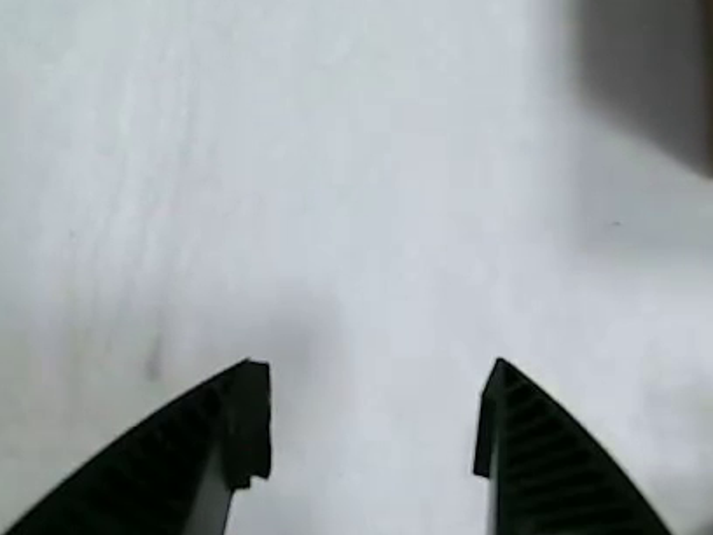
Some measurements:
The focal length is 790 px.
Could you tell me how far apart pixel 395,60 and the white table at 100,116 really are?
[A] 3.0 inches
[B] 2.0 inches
A

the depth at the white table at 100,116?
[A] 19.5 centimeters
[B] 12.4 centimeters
A

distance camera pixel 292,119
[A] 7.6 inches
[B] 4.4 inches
A

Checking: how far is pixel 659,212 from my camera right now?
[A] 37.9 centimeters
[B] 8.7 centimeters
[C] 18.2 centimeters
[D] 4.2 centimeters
C

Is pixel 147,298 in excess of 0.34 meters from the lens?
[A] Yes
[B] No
B

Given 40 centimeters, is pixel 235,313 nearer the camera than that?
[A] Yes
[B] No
A

